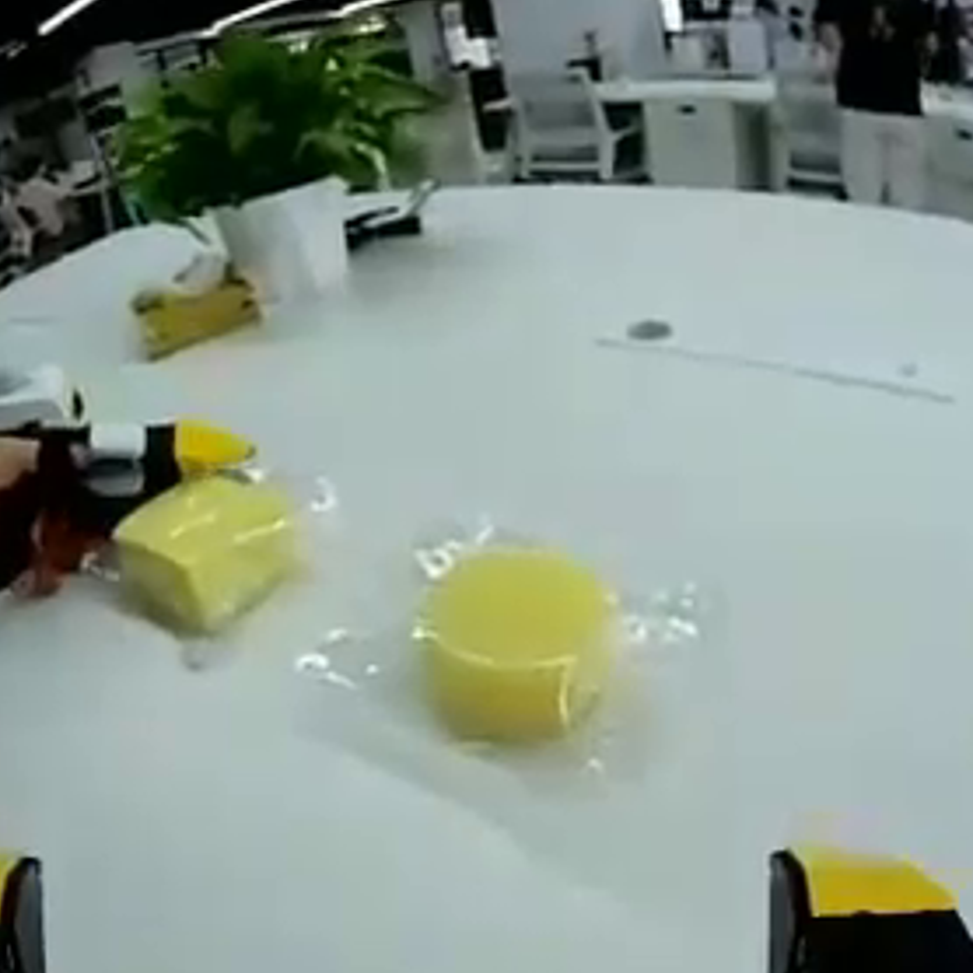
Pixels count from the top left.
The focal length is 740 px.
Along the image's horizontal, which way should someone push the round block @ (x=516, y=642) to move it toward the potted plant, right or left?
left
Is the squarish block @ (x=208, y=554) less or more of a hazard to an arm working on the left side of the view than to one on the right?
more
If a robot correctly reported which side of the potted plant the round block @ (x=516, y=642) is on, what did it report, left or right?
right
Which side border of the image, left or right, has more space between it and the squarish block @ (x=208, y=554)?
right
